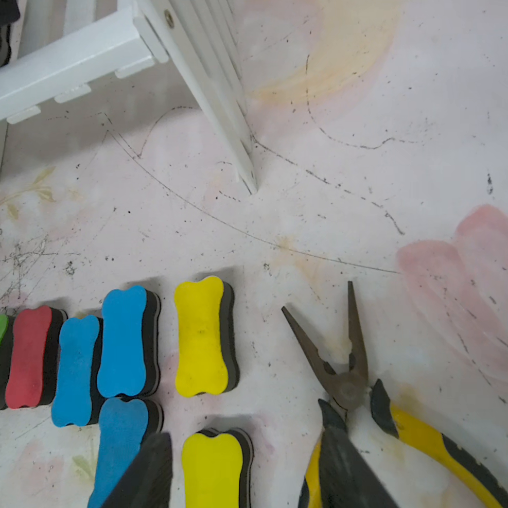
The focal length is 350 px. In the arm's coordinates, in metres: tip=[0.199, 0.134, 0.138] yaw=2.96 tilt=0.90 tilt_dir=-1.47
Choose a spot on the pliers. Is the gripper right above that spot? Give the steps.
Pliers: at (347, 384)
Going straight down, the gripper lands at: (313, 425)
Offset right in the image ~ 0.023 m
Offset up in the image ~ 0.021 m
Image right, in the arm's axes = (cos(yaw), sin(yaw)) = (cos(2.96), sin(2.96)) = (-0.984, 0.181)
Image up, in the arm's axes = (-sin(yaw), cos(yaw)) = (-0.181, -0.984)
Move = offset right * image right + offset up * image up = 0.023 * (-0.984, 0.181) + 0.021 * (-0.181, -0.984) = (-0.026, -0.017) m
New position = tip + move = (0.199, 0.134) + (-0.026, -0.017) = (0.173, 0.117) m
Length of the move = sqrt((-0.026)**2 + (-0.017)**2) = 0.031 m
Lined up (within 0.02 m)? 0.031 >= 0.02, so no
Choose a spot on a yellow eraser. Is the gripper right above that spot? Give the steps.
Yellow eraser: at (217, 455)
Going straight down, the gripper lands at: (313, 425)
Offset right in the image ~ -0.053 m
Offset up in the image ~ -0.015 m
Image right, in the arm's axes = (cos(yaw), sin(yaw)) = (cos(2.96), sin(2.96)) = (-0.984, 0.181)
Image up, in the arm's axes = (-sin(yaw), cos(yaw)) = (-0.181, -0.984)
Move = offset right * image right + offset up * image up = -0.053 * (-0.984, 0.181) + (-0.015) * (-0.181, -0.984) = (0.055, 0.005) m
New position = tip + move = (0.199, 0.134) + (0.055, 0.005) = (0.254, 0.139) m
Length of the move = sqrt(0.055**2 + 0.005**2) = 0.055 m
Lined up (within 0.02 m)? 0.055 >= 0.02, so no
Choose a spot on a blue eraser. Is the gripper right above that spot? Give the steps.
Blue eraser: at (76, 406)
Going straight down, the gripper lands at: (313, 425)
Offset right in the image ~ -0.159 m
Offset up in the image ~ 0.009 m
Image right, in the arm's axes = (cos(yaw), sin(yaw)) = (cos(2.96), sin(2.96)) = (-0.984, 0.181)
Image up, in the arm's axes = (-sin(yaw), cos(yaw)) = (-0.181, -0.984)
Move = offset right * image right + offset up * image up = -0.159 * (-0.984, 0.181) + 0.009 * (-0.181, -0.984) = (0.155, -0.038) m
New position = tip + move = (0.199, 0.134) + (0.155, -0.038) = (0.354, 0.096) m
Length of the move = sqrt(0.155**2 + (-0.038)**2) = 0.160 m
Lined up (within 0.02 m)? 0.160 >= 0.02, so no
